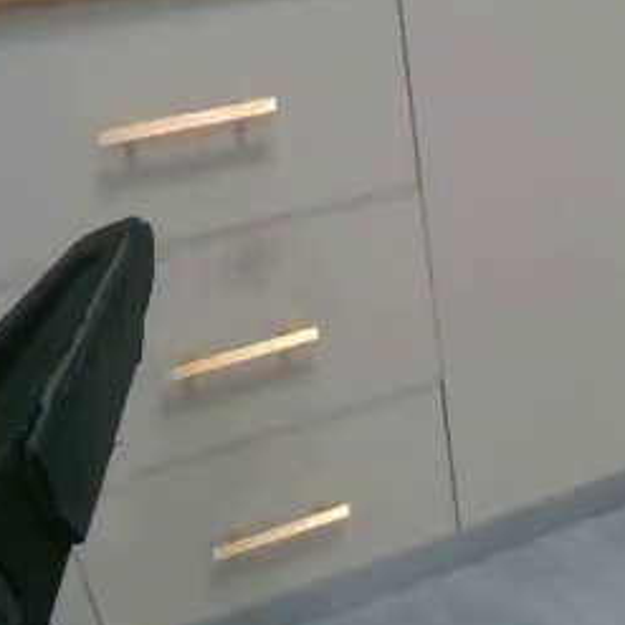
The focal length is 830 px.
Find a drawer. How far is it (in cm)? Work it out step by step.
Pixel: (251, 494)
Opposite edges: (90, 577), (446, 453)
Size in the image = sqrt((446 - 90)**2 + (577 - 453)**2) = 377 px
Physical size ~ 41.0 cm
Depth = focal length * physical size / size in the image = 830 * 41.0 / 377 = 90.3 cm
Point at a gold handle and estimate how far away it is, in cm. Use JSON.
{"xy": [330, 517], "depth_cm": 93.4}
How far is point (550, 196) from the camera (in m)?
0.902
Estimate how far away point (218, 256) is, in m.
0.782
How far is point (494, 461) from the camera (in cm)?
102.3
